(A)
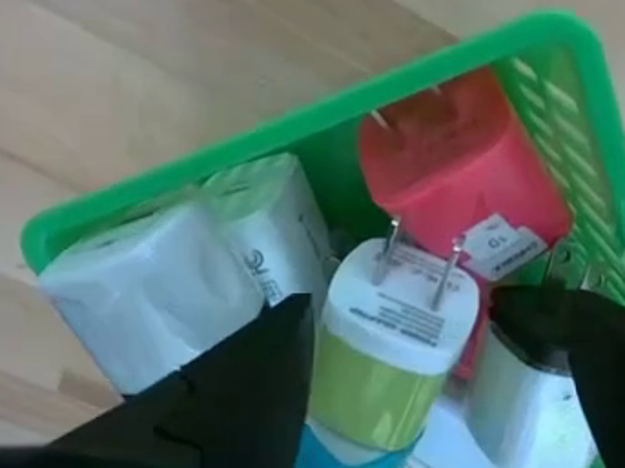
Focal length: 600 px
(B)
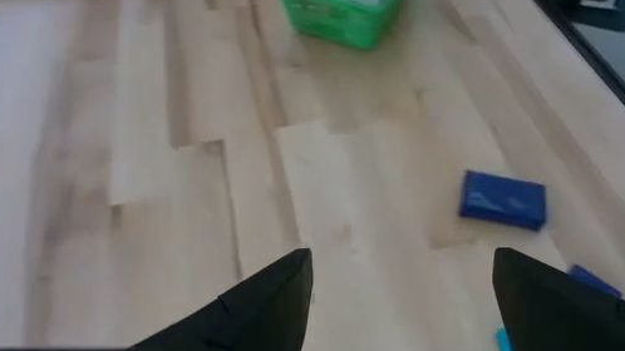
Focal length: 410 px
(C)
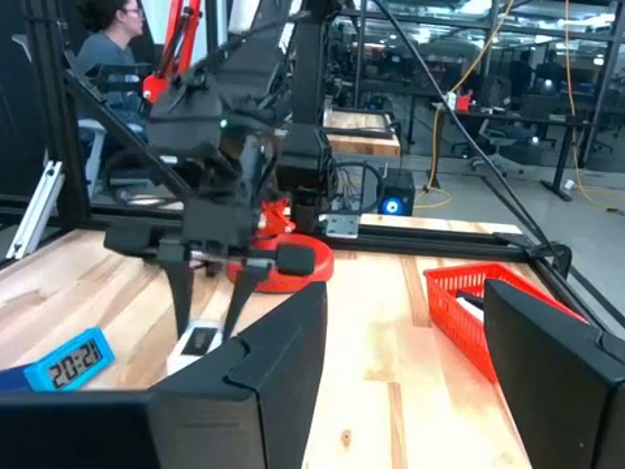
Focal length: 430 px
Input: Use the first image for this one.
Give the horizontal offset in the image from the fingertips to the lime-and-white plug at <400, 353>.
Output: My estimate is 10 millimeters to the left.
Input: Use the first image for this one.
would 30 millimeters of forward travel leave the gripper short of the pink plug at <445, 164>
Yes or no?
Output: No
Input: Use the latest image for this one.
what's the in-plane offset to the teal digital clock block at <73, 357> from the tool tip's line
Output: You'd go 261 millimeters to the left and 166 millimeters down.
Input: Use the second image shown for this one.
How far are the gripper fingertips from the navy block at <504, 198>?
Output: Something like 208 millimeters.
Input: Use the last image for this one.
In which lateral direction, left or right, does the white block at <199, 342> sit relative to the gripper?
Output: I'm going with left.
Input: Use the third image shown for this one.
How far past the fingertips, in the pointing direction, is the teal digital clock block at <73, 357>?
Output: 195 millimeters or so.
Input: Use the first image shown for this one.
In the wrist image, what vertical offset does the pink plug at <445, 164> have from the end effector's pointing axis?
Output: About 25 millimeters up.
